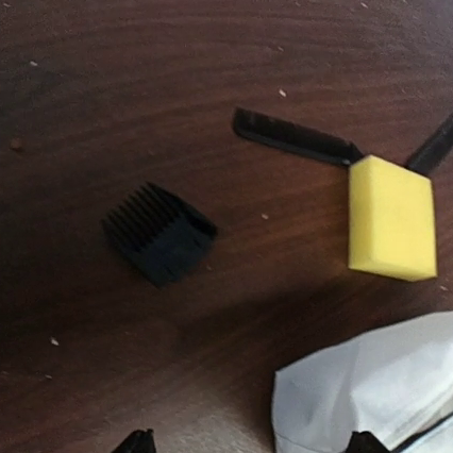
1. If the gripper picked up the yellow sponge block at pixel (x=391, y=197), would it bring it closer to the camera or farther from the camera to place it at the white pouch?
Closer
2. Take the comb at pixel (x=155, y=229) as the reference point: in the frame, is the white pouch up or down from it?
Down
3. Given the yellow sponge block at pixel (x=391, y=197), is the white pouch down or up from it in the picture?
Down
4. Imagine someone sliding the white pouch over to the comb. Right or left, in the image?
Left
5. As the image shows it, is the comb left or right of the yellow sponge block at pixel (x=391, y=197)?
Left
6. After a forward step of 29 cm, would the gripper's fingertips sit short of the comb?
Nope
